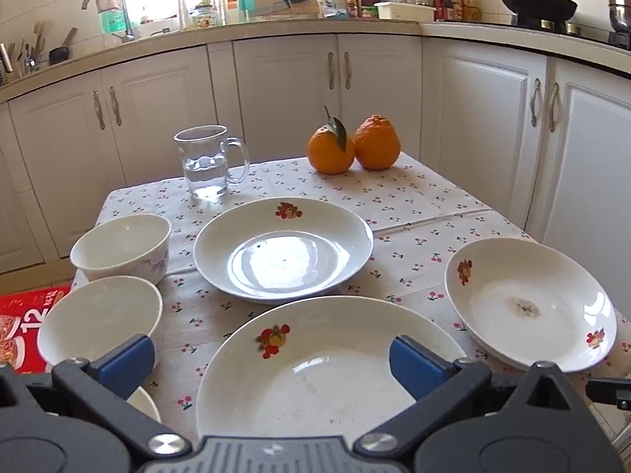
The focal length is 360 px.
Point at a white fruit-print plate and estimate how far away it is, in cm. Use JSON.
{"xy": [270, 249], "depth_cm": 40.8}
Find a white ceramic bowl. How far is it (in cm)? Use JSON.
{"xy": [130, 245], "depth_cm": 39.1}
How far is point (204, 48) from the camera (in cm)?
106.5
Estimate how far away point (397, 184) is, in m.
0.54
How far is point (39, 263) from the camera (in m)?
1.31
